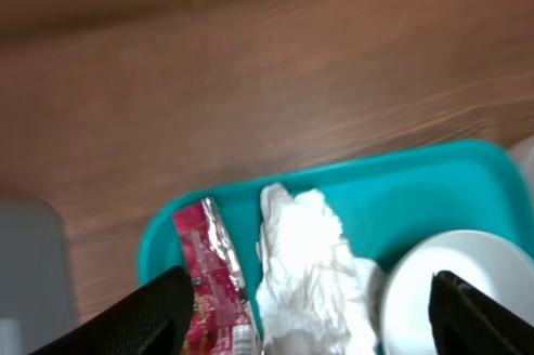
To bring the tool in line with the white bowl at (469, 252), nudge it right.
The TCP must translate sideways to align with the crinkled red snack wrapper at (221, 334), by 0.061 metres left.
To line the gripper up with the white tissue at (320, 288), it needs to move 0.006 metres right.
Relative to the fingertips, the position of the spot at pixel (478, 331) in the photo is lower.
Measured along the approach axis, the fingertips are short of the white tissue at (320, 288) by 0.101 metres.
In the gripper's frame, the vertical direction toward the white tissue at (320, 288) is down.
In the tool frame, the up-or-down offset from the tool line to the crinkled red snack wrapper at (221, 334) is 0.137 metres down.
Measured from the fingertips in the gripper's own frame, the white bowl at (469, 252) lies 0.116 metres right, 0.103 metres down and 0.132 metres forward.
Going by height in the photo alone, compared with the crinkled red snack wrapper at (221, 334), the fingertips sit higher.
